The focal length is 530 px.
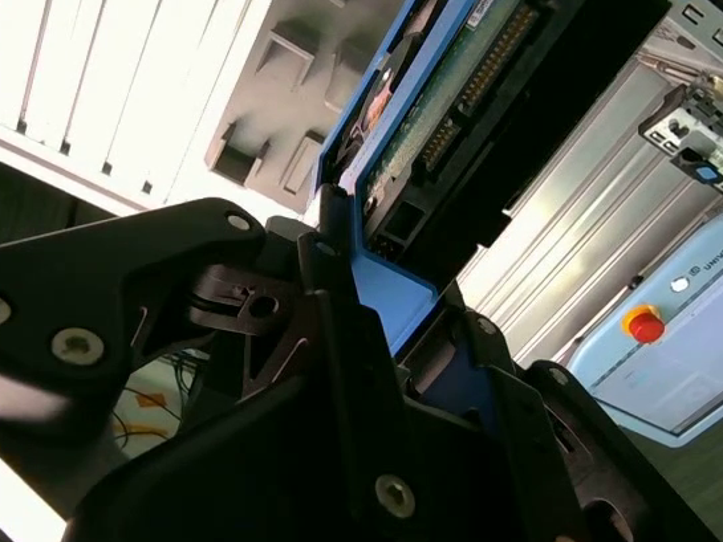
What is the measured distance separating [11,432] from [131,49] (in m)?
0.444

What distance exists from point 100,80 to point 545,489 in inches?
19.07

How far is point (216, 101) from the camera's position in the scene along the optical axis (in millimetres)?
454

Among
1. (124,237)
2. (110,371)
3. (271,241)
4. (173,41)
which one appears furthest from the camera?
(173,41)

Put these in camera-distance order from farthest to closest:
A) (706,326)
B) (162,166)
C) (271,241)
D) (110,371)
(706,326) → (162,166) → (271,241) → (110,371)

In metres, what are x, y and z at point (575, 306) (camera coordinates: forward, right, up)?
(0.572, 0.229, -0.039)

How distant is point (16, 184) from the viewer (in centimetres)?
132.5

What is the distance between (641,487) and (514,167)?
0.237ft

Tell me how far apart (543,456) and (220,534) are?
0.056 meters

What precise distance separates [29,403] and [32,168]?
0.506 m

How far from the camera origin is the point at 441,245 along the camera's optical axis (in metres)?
0.134

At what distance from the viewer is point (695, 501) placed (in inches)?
81.18

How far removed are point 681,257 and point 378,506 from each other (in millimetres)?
516

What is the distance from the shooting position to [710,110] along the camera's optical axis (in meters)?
0.340

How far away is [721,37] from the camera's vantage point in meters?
0.274

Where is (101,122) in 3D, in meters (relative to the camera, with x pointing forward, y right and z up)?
(0.462, -0.234, 0.134)

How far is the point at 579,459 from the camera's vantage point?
110mm

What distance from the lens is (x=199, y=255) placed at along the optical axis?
0.325ft

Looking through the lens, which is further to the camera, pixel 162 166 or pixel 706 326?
pixel 706 326

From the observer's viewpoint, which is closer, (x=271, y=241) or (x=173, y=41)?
(x=271, y=241)

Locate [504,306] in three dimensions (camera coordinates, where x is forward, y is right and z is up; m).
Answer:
(0.571, 0.154, -0.039)

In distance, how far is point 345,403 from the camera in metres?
0.078

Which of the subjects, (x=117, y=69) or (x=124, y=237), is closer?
(x=124, y=237)
